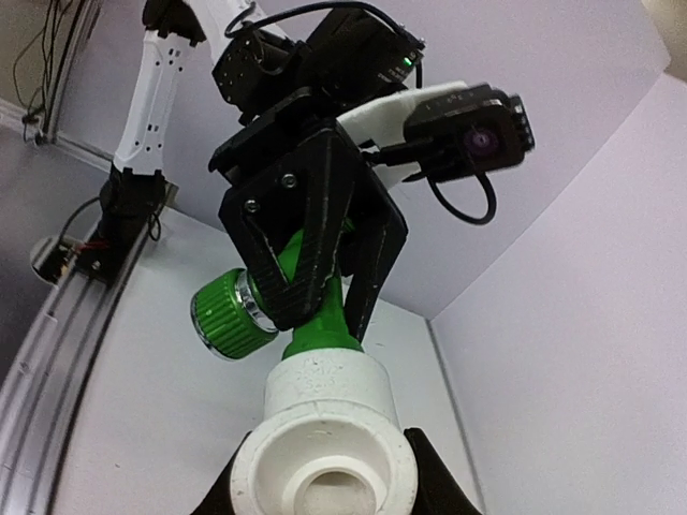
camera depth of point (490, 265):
93.3 centimetres
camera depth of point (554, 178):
78.2 centimetres
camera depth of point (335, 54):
20.8 centimetres
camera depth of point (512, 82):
62.0 centimetres
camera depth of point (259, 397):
51.9 centimetres
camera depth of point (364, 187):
16.7 centimetres
